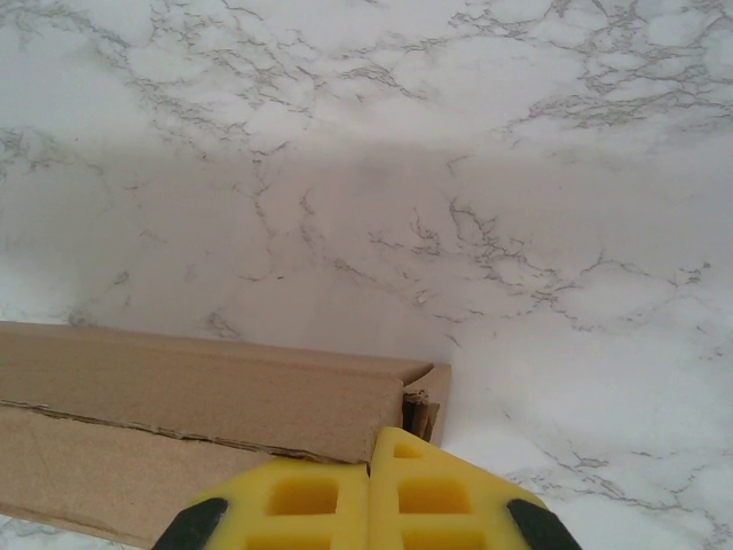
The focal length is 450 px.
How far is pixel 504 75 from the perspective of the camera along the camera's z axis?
296 millimetres

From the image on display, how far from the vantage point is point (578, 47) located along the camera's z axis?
0.288 meters

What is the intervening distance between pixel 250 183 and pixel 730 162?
30.0 cm

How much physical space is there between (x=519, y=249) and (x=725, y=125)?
13.7 cm

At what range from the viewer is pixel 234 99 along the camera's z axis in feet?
1.120

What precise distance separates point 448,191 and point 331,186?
79 mm

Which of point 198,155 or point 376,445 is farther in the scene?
point 198,155

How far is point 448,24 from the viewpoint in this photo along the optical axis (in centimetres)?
31.2

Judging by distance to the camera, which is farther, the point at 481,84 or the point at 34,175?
the point at 34,175

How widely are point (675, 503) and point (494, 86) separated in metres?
0.263

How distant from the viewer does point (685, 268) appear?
25.1 cm

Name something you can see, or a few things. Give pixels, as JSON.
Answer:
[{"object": "box", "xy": [195, 395]}]

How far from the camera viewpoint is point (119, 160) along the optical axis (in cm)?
35.5

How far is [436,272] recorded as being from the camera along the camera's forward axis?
28.2 centimetres

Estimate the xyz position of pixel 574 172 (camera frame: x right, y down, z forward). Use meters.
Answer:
(0.127, -0.065, 0.274)

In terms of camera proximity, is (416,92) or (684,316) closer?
(684,316)

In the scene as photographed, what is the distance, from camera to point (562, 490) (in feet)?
0.800

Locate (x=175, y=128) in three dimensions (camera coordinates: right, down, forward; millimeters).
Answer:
(-148, -117, 349)
